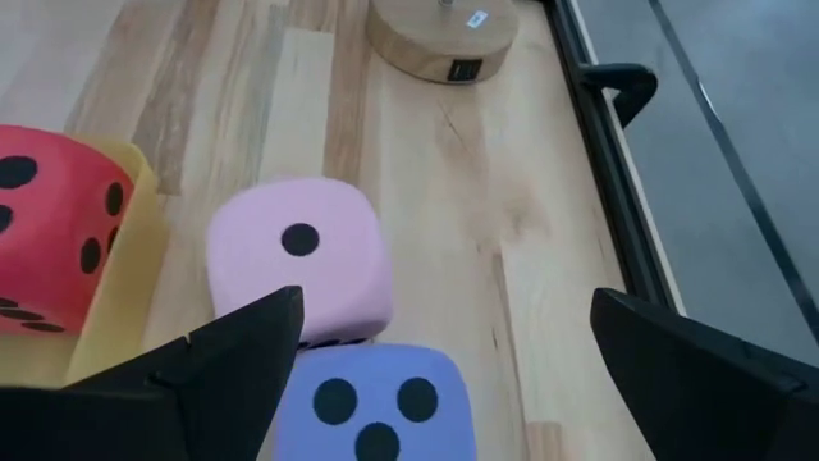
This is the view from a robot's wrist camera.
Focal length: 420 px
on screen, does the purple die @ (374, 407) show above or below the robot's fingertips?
below
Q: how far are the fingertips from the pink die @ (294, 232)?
10.5 cm
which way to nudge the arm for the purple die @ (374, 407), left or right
left
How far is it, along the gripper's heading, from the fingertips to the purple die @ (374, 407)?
3.2 cm
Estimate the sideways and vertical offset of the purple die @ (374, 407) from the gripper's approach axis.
2.5 cm left / 6.6 cm down
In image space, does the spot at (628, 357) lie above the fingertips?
no
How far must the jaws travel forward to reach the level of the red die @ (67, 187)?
8.0 cm
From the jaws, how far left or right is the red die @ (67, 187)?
16.1 cm left
